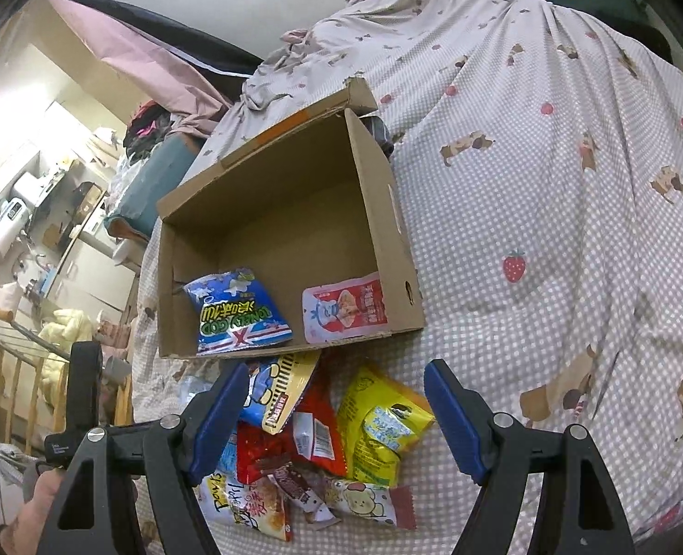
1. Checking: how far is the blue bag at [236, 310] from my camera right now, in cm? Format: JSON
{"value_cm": 29.1}
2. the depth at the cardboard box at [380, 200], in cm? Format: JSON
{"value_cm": 20.6}
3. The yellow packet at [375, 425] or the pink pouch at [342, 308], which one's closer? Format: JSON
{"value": "yellow packet"}
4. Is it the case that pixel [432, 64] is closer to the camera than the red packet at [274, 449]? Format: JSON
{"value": false}
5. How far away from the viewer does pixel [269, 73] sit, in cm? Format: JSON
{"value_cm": 96.5}
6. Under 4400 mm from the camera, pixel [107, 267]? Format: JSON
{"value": true}
